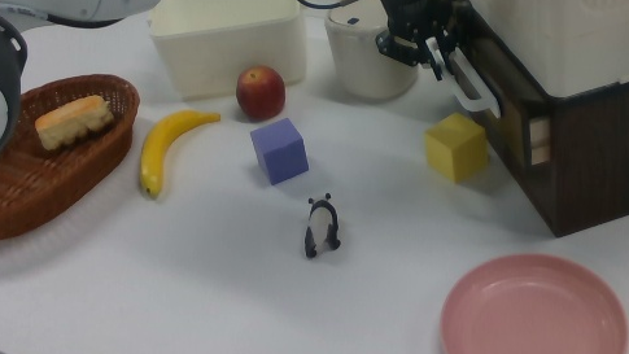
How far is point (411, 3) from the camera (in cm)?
90.4
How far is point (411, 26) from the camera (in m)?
0.958
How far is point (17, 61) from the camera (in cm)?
54.5
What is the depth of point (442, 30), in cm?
96.5
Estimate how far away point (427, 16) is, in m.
0.920
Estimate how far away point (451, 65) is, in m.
1.019
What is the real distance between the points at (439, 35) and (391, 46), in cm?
6.1
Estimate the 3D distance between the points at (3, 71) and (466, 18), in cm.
57.1
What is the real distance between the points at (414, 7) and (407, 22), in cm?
2.5
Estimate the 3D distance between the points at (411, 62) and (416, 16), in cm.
9.4
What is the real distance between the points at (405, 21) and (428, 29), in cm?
5.2
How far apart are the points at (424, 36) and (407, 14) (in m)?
0.066
